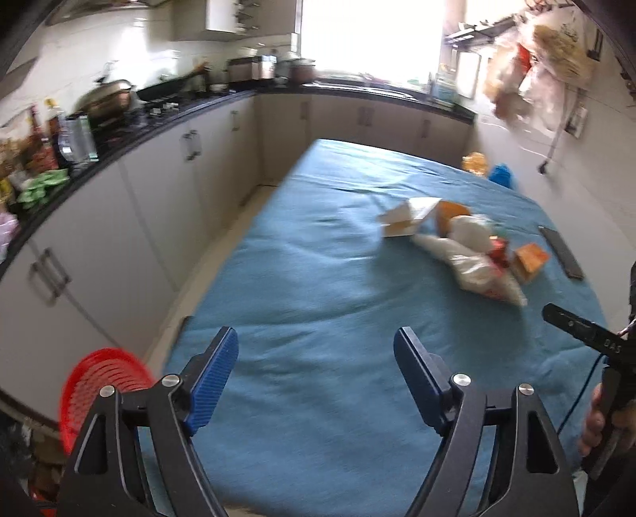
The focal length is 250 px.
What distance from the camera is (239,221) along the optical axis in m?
1.481

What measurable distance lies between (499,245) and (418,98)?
1731 mm

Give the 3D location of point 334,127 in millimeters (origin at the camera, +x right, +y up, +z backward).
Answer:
(119, 890, -1404)

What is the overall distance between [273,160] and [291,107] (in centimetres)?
43.0

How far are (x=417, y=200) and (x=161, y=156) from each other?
0.886 metres

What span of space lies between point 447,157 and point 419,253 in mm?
1466

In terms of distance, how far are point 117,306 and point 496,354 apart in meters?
0.992

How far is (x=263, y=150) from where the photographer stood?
5.271 ft

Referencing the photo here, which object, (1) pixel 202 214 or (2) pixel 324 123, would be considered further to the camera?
(2) pixel 324 123

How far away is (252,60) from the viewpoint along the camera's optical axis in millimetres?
1115

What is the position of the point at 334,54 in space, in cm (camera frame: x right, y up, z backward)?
(14.7, 172.3, -145.3)

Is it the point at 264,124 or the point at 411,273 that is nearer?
the point at 411,273

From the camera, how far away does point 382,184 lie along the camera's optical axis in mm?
429

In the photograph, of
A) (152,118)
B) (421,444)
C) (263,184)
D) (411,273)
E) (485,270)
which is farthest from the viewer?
(263,184)

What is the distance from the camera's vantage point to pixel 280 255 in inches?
10.93

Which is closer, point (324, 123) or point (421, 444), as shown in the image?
point (421, 444)

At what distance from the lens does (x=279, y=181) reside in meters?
1.779

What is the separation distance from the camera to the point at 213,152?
106.8cm

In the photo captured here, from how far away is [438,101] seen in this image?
1.415m

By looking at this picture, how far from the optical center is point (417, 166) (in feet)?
1.701

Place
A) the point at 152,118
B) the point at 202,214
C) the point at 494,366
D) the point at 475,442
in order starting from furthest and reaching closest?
1. the point at 202,214
2. the point at 152,118
3. the point at 494,366
4. the point at 475,442

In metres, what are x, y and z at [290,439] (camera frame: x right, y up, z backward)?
(-0.019, -0.130, -0.147)

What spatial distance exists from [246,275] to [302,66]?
186.0 centimetres
